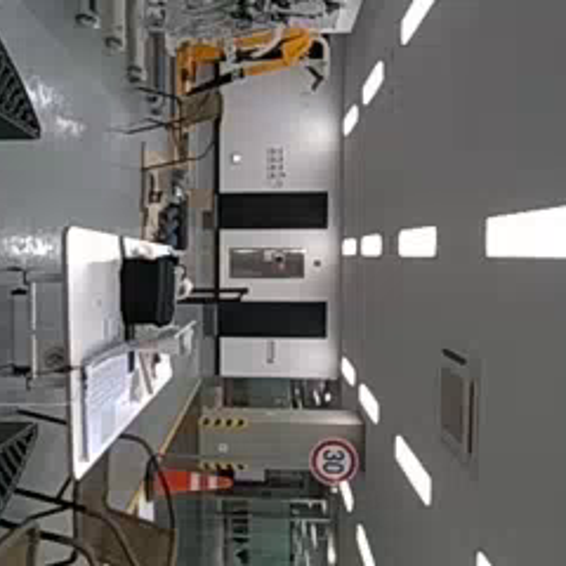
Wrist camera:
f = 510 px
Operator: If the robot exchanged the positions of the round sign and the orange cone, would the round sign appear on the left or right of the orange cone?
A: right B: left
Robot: B
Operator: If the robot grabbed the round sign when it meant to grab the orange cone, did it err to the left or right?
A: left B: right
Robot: B
